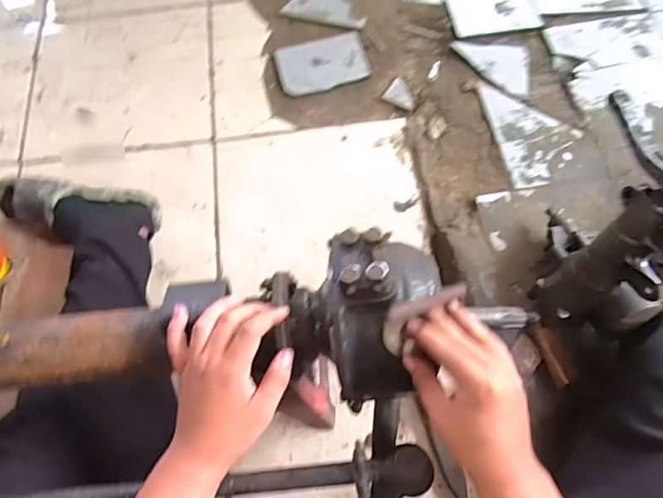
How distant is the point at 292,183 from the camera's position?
972 millimetres

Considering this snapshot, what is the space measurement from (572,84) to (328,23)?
54.6cm

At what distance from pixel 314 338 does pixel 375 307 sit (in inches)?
3.48

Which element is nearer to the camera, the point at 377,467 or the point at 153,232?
the point at 377,467

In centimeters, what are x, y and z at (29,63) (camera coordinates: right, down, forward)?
(-68.1, -41.9, 110.7)

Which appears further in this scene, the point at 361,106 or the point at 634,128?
the point at 361,106

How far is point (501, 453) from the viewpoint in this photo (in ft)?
1.32

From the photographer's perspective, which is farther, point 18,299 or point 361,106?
point 361,106

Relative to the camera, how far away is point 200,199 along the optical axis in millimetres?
962

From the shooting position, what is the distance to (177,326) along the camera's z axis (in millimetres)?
489

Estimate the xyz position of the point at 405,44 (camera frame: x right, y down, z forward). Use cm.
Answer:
(16.4, -45.5, 109.6)

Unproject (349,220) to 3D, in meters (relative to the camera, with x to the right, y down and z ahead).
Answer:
(0.033, -0.053, 0.932)

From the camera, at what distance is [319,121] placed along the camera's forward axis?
102.1 centimetres

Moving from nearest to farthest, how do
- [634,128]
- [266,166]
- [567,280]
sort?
[634,128] → [567,280] → [266,166]

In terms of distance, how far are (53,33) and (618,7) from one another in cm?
128.4

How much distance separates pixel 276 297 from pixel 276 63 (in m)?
0.73

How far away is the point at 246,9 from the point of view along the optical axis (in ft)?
3.76

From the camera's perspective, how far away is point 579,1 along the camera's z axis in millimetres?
1096

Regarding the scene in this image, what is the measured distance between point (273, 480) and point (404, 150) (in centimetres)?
69.6

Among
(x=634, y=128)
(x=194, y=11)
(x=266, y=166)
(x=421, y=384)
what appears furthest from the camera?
(x=194, y=11)

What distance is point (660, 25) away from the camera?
107.4 centimetres

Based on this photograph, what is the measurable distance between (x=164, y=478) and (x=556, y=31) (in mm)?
1136

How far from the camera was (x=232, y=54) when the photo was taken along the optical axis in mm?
1095
